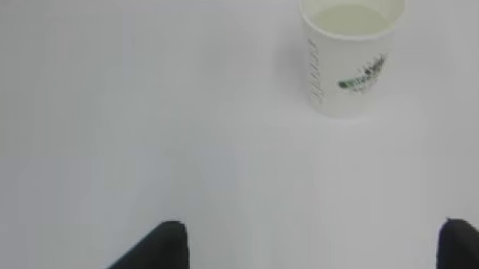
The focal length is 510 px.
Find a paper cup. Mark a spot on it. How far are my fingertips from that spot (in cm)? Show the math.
Where the fingertips would meet: pixel (313, 259), depth ≈ 12.0 cm
Paper cup: pixel (351, 4), depth ≈ 44.1 cm
Forward = object depth - fingertip depth = 44.1 - 12.0 = 32.1 cm
Right of the fingertips ≈ 3.8 cm
Down from the fingertips ≈ -13.4 cm
Total distance = sqrt(forward^2 + right^2 + down^2) = sqrt(32.1^2 + 3.8^2 + (-13.4)^2) = 35.0 cm
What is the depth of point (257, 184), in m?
0.43
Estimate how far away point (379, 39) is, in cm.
37.1
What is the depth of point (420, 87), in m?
0.50
